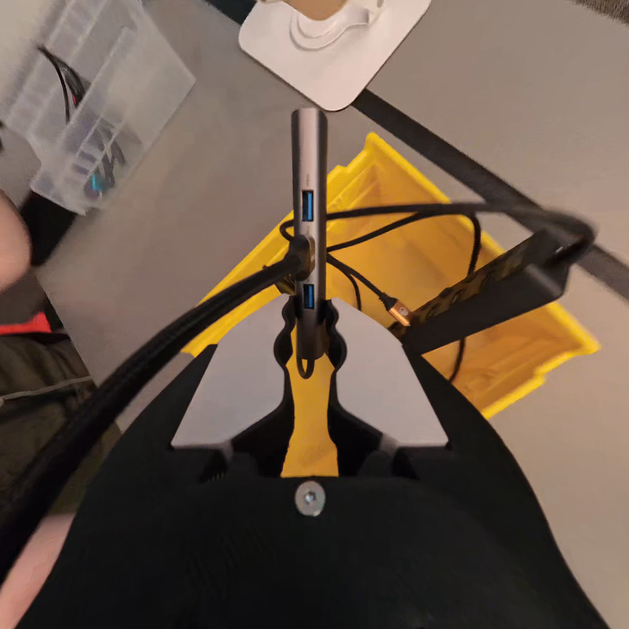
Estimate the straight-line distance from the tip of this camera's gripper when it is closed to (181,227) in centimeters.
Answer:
35.3

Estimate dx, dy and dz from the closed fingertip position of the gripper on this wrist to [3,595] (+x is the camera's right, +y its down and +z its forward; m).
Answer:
(-0.310, 0.289, 0.119)

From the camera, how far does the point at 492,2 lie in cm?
27.5

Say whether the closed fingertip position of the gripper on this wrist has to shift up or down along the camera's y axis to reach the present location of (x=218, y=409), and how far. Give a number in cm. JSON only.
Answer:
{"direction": "down", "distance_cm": 3.3}

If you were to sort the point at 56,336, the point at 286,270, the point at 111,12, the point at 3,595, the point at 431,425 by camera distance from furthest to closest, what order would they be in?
the point at 56,336, the point at 111,12, the point at 3,595, the point at 286,270, the point at 431,425

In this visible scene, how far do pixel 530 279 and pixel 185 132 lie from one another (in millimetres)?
495

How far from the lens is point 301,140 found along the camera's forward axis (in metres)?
0.109

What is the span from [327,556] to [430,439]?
35 millimetres

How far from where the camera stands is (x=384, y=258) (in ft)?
0.981

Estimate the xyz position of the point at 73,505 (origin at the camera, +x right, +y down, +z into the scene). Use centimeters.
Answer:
(-40.4, 32.1, 44.2)

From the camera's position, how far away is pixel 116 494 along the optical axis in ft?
0.178

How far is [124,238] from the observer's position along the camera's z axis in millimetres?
447

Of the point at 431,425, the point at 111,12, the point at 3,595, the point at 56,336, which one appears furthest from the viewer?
the point at 56,336

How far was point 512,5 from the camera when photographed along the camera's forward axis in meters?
0.268

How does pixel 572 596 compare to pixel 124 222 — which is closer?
pixel 572 596

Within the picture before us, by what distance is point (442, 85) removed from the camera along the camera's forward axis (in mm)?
288

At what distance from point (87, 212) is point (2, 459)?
1.340ft

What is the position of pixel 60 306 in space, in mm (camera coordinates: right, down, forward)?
(-473, -15, 492)

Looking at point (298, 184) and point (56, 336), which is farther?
point (56, 336)

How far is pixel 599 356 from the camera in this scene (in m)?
0.234

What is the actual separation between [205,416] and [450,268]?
0.835ft

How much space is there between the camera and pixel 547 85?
0.836ft

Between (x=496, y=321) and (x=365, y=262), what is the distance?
0.578 ft

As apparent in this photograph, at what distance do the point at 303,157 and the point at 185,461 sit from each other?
0.114 meters

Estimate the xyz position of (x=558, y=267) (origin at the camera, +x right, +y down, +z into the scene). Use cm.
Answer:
(11.5, -2.2, 12.5)

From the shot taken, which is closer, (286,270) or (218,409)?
(218,409)

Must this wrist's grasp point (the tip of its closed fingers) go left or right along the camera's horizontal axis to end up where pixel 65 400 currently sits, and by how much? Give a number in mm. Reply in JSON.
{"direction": "left", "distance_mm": 441}
